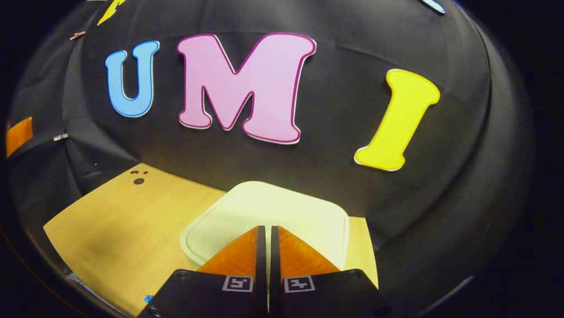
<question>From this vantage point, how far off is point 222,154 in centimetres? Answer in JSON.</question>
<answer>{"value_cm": 53.4}</answer>
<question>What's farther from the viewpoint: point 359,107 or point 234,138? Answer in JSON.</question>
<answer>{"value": "point 234,138"}</answer>
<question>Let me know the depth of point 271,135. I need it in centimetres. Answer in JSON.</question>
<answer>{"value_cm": 45.4}</answer>
